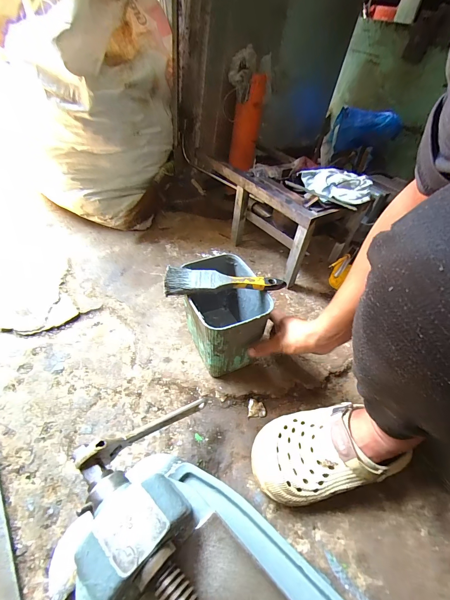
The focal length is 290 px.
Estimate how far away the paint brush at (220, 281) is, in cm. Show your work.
Edges: (164, 288), (285, 282)
True size across the line of sight ≈ 19.2 cm
Size in the image = √((285 − 164)² + (288 − 282)²) = 121 px
Distance = focal length × true size ÷ size in the image = 290 × 19.2 ÷ 121 = 46.0 cm
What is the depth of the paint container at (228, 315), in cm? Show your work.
Edges: (227, 253), (227, 374)
True size across the line of sight ≈ 21.9 cm
Size in the image = 374 − 253 = 121 px
Distance = focal length × true size ÷ size in the image = 290 × 21.9 ÷ 121 = 52.5 cm
